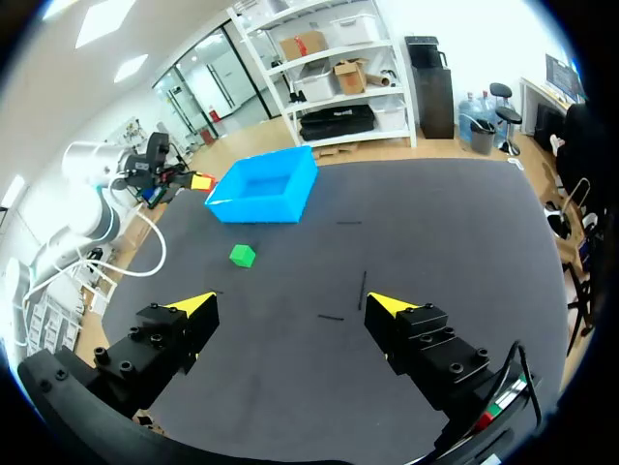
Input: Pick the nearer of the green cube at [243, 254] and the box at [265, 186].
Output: The green cube sits closer.
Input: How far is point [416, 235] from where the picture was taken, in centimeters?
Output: Roughly 28 centimeters from the viewpoint.
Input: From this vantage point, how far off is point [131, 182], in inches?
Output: About 12 inches from the camera.
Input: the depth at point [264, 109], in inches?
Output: It's about 134 inches away.
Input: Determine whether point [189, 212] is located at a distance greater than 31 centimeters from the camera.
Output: Yes.
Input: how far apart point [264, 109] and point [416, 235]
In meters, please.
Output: Roughly 3.92 meters in a straight line.
